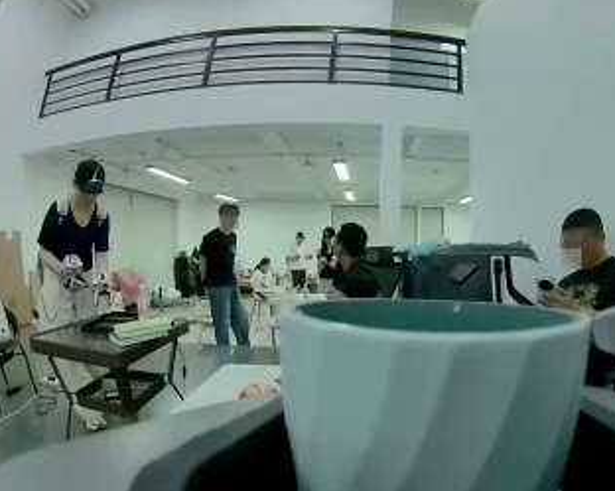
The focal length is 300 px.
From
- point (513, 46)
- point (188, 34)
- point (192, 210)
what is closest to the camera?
point (513, 46)

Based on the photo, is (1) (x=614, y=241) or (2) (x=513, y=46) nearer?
(1) (x=614, y=241)

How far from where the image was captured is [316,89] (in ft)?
10.390

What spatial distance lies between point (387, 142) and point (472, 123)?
964 millimetres

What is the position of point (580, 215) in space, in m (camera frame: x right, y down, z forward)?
(1.109, -0.131, 0.880)

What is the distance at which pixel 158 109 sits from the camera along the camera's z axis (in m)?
3.544

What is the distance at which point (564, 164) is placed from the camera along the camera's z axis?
122.1 centimetres

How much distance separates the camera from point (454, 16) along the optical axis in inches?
145.25

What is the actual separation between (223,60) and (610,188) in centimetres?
416.0

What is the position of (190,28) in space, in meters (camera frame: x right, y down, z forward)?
(-1.785, -2.844, 3.704)

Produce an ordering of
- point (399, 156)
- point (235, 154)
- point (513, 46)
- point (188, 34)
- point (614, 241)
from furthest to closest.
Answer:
point (235, 154) > point (188, 34) > point (399, 156) > point (513, 46) > point (614, 241)

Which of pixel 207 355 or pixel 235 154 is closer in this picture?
pixel 207 355

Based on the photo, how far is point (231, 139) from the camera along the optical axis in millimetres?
4129

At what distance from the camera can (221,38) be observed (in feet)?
11.735

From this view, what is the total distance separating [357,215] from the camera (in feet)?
22.426

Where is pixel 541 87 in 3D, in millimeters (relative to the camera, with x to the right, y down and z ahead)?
(1444, -1092, 1400)

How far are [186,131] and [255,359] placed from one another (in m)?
2.639

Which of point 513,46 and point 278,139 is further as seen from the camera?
point 278,139

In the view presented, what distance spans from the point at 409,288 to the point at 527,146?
4.659 feet

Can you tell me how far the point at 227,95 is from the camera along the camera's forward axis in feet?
11.044

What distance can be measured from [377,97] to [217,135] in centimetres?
213.3

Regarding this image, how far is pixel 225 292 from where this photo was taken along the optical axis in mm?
3686

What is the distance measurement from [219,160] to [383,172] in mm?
3163
